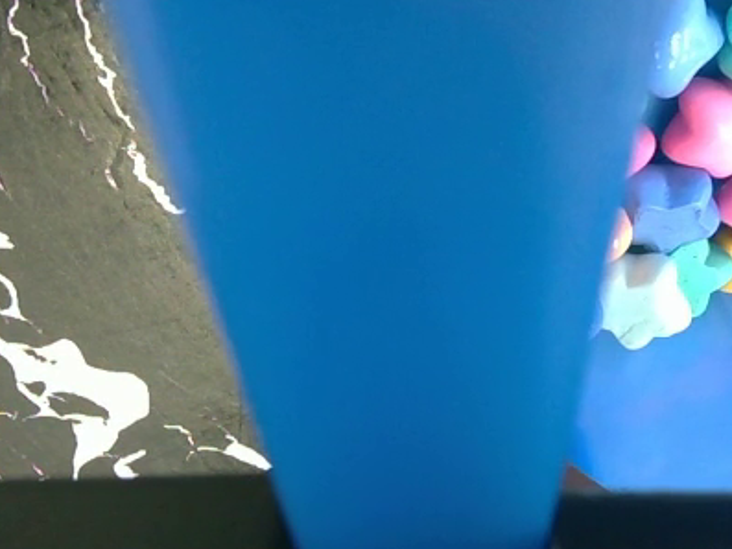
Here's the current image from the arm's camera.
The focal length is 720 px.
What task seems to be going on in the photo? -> It isn't clear, but the camera may be moving in to handle the small colorful pieces or what holds them.
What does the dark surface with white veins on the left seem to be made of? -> Marble or a marble-look material
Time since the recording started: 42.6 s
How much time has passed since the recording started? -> 42.6 seconds
Estimate the camera's range to the surface at [28, 321]. (Unit: centimetres) -> Approximately 17.3 cm.
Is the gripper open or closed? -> It can't be told from this photo, because a large blurry blue shape blocks much of the view and no pair of fingers can be made out.
